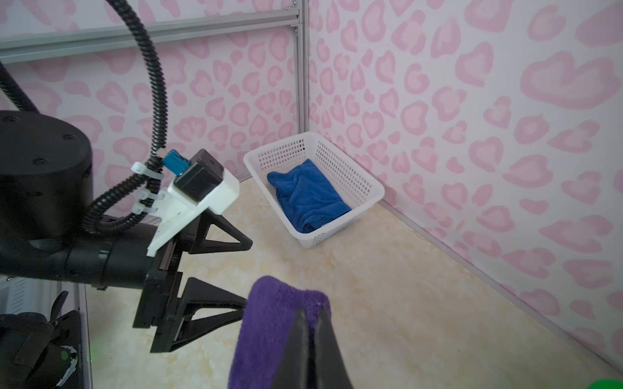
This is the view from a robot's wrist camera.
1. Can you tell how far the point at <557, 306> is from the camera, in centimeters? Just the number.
43.3
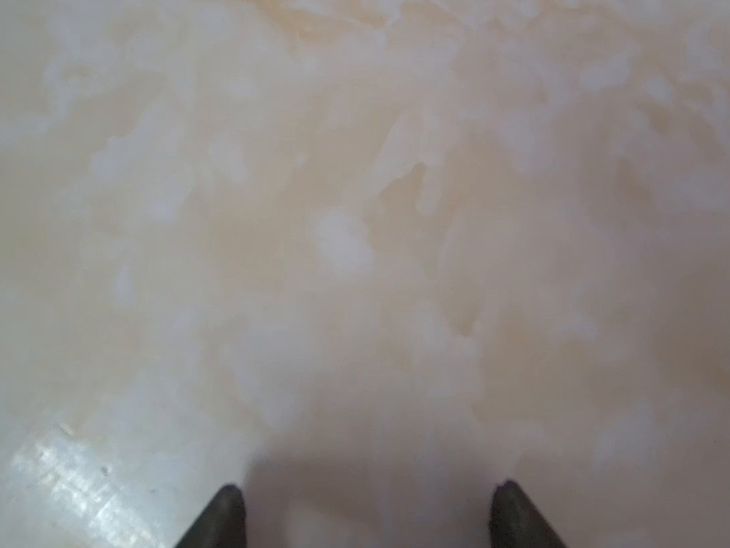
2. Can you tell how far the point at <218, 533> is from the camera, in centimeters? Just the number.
8.0
